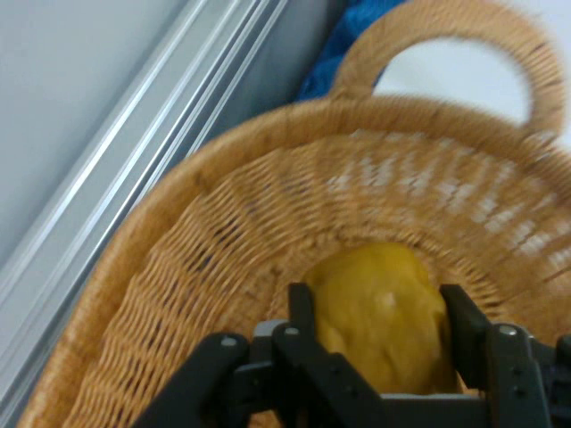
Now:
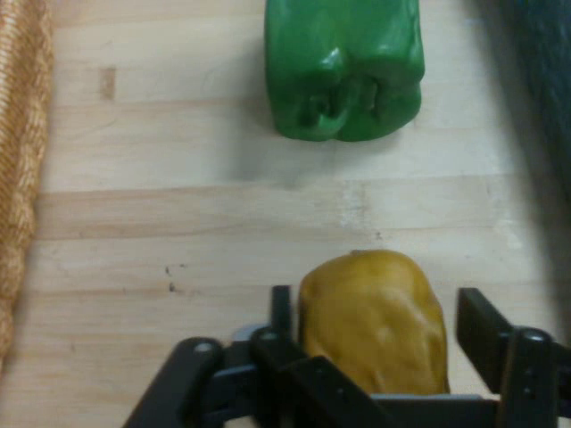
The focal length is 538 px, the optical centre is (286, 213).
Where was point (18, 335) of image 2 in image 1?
out of view
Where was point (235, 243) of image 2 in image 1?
out of view
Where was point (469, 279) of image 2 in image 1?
out of view
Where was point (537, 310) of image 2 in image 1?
out of view
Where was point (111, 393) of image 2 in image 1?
out of view
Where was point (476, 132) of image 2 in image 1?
out of view
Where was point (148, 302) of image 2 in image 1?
out of view
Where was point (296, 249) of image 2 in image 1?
out of view
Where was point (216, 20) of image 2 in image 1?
out of view
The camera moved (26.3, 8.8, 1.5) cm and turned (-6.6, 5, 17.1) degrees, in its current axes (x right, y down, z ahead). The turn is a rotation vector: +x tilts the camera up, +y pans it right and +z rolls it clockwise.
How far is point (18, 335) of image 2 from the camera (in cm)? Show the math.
Match in image 1: out of view, so can't triangulate
Estimated depth ~ 24.0 cm
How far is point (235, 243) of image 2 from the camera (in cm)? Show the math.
Match in image 1: out of view, so can't triangulate
Estimated depth ~ 24.3 cm
